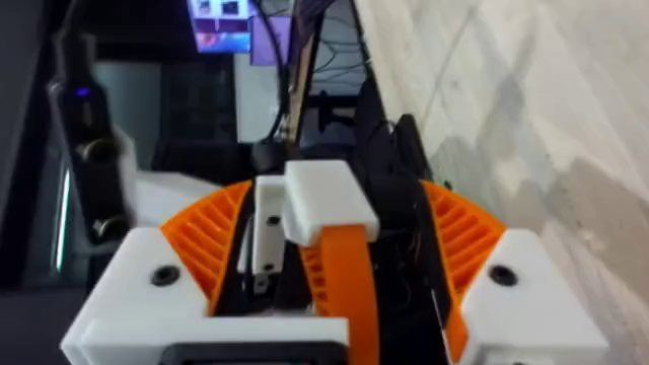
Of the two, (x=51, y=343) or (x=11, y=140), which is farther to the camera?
(x=11, y=140)

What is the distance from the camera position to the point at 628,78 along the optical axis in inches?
7.62

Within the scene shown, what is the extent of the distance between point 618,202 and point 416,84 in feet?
0.852

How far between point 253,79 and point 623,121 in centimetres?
234.6

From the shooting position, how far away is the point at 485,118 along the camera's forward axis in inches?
12.19

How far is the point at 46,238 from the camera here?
7.799 feet

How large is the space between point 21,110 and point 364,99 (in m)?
1.938

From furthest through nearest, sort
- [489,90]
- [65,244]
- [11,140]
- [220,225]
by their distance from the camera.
[65,244] > [11,140] > [489,90] > [220,225]

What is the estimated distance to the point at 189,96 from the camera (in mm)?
3291

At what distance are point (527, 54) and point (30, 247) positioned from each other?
9.094 ft

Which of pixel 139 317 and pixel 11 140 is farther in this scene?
pixel 11 140

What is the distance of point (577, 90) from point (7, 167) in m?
2.583

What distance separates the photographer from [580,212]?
22.5 cm

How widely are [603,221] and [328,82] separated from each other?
1940 millimetres

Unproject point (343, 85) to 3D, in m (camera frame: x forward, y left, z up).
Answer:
(2.083, -0.080, 0.515)

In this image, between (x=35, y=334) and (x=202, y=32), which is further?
(x=202, y=32)

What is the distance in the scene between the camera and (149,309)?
0.136m

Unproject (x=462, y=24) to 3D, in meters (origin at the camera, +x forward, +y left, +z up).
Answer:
(0.332, -0.120, 0.137)

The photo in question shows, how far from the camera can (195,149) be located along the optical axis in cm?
29.2

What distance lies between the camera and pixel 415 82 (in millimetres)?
428

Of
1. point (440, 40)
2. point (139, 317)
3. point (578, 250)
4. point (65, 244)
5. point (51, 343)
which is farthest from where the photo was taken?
point (65, 244)

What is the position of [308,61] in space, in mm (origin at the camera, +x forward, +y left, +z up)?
(1681, 92, 526)

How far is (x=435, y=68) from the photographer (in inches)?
15.06
